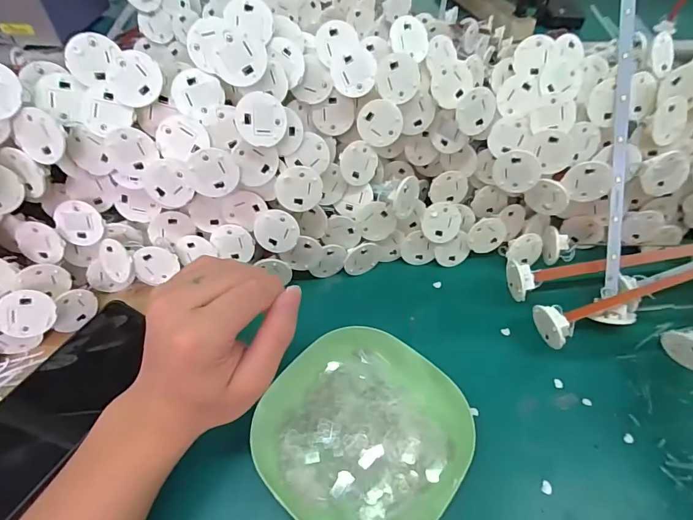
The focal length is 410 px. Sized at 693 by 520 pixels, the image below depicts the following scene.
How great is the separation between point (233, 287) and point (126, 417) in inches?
3.80

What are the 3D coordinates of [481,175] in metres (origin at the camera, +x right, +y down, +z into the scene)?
(0.132, -0.082, 0.402)

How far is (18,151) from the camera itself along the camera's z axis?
1.005ft

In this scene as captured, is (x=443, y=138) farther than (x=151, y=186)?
Yes

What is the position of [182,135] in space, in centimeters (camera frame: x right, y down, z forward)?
(-12.6, -9.6, 31.6)

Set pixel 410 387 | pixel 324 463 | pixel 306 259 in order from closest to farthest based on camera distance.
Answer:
pixel 324 463, pixel 410 387, pixel 306 259

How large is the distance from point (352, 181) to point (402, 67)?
10.3cm

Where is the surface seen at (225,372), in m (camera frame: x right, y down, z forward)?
(-0.067, 0.062, 0.226)

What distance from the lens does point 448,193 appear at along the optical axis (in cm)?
40.6

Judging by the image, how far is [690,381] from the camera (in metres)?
0.350

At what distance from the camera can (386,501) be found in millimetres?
284

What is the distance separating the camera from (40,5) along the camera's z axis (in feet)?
2.183

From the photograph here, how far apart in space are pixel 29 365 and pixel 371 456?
0.926 feet

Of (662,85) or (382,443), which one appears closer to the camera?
(382,443)

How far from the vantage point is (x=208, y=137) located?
31.9 centimetres

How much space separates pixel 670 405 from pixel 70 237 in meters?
0.518

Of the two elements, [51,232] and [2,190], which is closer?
[2,190]

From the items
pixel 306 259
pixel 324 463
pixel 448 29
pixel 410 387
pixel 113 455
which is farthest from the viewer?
pixel 448 29

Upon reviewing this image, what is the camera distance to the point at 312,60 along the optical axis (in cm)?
35.3

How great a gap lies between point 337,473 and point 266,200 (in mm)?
223

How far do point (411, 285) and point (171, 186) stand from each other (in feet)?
0.768

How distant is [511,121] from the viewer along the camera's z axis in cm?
36.2

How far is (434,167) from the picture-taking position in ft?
1.391
